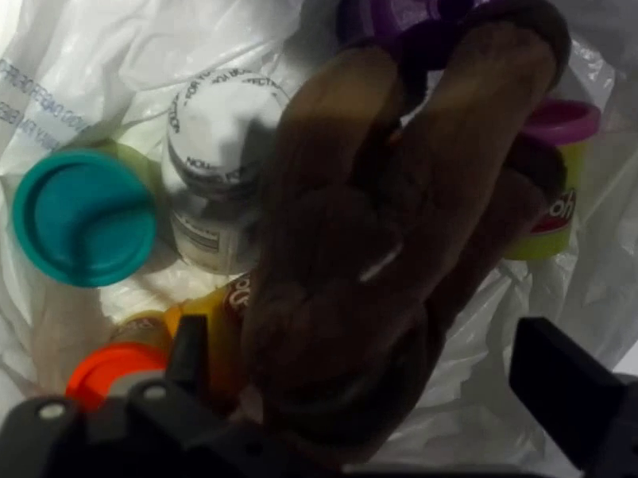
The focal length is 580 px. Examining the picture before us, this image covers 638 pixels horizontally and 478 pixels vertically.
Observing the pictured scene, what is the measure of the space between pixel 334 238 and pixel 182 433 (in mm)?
69

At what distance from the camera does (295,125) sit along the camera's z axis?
16.0 centimetres

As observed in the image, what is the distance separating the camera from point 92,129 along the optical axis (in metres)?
0.211

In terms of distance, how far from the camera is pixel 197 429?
0.097 meters

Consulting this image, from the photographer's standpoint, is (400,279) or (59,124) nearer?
(400,279)

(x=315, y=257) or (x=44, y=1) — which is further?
(x=44, y=1)

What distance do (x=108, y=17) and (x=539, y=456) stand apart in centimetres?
26.9

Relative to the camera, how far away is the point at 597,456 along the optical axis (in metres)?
0.095

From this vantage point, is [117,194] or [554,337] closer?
[554,337]

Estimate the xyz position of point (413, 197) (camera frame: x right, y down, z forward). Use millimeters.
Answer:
(23, -10, 148)

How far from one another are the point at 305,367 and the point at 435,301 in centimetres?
4.3

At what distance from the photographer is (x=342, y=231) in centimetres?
15.0

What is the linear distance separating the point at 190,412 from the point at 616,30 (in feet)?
0.705

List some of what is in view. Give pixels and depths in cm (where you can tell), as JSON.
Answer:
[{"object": "orange-lidded tub", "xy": [115, 368]}, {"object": "white-capped bottle", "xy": [222, 139], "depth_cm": 20.1}, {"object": "teal-lidded tub", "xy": [83, 219], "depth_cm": 20.2}, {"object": "yellow tub", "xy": [218, 317], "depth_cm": 23.8}, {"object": "brown toy", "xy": [329, 246], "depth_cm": 15.1}, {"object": "pink-lidded tub", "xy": [564, 124], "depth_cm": 22.2}]

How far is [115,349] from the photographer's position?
22.0cm

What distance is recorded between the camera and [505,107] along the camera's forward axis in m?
0.147

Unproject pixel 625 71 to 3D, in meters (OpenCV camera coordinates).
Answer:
(0.116, -0.064, 0.240)

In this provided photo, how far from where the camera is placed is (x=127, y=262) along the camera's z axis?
0.208 meters
